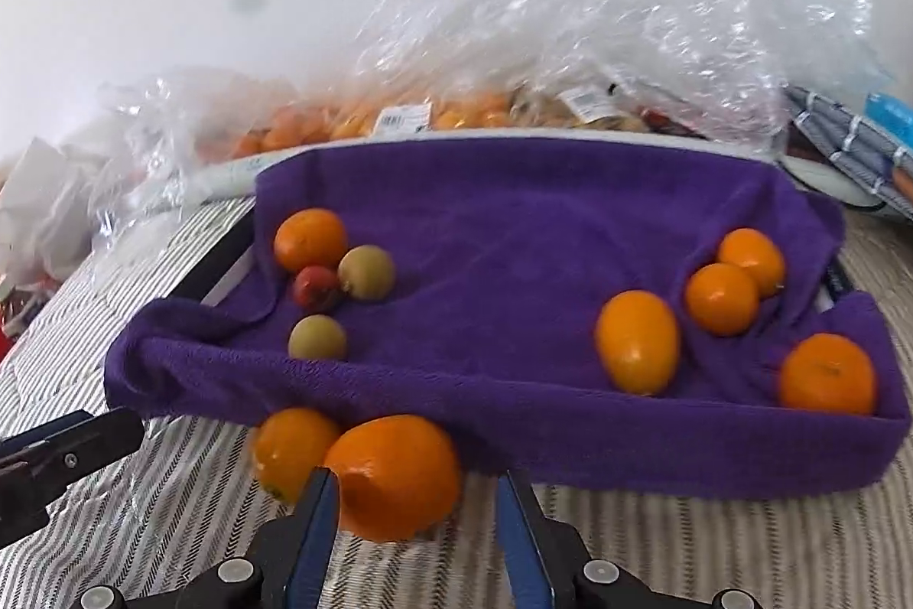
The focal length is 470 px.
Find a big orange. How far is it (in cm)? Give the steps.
Location: (395, 467)
Edges: (379, 418), (410, 536)
Size in the image = sqrt((410 - 379)^2 + (536 - 418)^2) = 122 px
Physical size: about 3.6 cm
Distance = focal length * physical size / size in the image = 470 * 3.6 / 122 = 13.9 cm
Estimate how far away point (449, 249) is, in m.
0.25
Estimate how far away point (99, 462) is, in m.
0.14
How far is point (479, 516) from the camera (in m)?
0.15
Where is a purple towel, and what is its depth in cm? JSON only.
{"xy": [510, 239], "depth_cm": 24.6}
